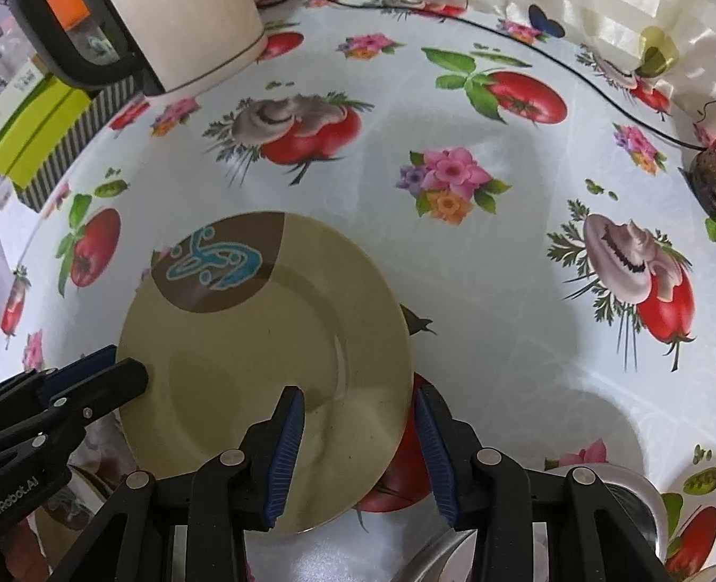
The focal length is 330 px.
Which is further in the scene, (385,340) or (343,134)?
(343,134)

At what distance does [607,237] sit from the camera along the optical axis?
14.6cm

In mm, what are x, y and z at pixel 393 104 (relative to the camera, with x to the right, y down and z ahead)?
(24, -126, 194)

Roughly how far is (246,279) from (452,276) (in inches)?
3.81

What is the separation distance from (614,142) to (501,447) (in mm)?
227

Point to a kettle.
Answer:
[182, 13]

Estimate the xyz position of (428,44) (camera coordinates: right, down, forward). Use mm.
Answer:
(62, -219, 224)

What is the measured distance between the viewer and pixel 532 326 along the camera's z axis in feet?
0.45

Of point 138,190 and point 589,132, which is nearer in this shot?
point 589,132

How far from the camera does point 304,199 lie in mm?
174

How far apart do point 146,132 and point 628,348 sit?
39.4 cm

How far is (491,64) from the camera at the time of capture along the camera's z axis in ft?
0.68

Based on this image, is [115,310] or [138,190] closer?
[115,310]

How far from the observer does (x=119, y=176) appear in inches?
8.46

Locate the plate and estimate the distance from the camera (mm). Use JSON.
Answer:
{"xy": [262, 342], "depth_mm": 140}

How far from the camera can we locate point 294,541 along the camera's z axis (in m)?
0.12

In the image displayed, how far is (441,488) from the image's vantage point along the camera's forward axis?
0.07 m

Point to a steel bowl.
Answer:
(638, 508)

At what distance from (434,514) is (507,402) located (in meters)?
0.06

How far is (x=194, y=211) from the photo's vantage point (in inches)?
7.21
